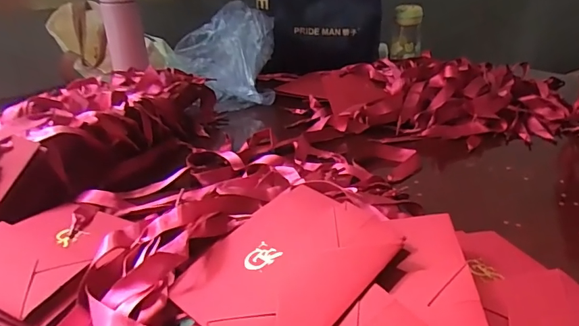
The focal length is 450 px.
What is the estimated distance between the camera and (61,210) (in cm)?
49.3

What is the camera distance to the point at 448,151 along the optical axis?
0.71 metres

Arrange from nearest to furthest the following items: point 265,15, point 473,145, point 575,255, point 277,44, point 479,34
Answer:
point 575,255, point 473,145, point 265,15, point 277,44, point 479,34

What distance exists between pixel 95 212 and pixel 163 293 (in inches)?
7.22

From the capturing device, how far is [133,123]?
621 mm

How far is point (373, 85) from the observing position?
0.85 m

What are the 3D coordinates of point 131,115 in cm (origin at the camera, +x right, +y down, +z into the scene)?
(-21.7, -6.4, 62.3)

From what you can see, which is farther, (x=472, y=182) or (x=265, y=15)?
(x=265, y=15)

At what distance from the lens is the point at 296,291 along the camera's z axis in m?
0.32

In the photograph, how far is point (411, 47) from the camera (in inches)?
42.43

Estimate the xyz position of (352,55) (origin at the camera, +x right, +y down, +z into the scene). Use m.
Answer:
(0.154, -0.264, 1.089)

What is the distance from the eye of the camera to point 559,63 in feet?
7.43

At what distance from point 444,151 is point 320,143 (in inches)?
7.85

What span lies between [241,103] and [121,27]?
26.3 cm

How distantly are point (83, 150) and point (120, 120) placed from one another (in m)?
0.06

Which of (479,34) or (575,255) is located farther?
(479,34)

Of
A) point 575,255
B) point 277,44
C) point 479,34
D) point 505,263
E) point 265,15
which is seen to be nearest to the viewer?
point 505,263

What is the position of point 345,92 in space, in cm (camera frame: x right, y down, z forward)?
(10.7, -13.4, 85.1)

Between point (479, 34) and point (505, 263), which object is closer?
point (505, 263)

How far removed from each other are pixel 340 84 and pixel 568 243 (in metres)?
0.52

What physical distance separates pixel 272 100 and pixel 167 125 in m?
0.26

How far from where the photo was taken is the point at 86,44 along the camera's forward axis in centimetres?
95.5

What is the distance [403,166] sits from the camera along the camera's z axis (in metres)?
0.61
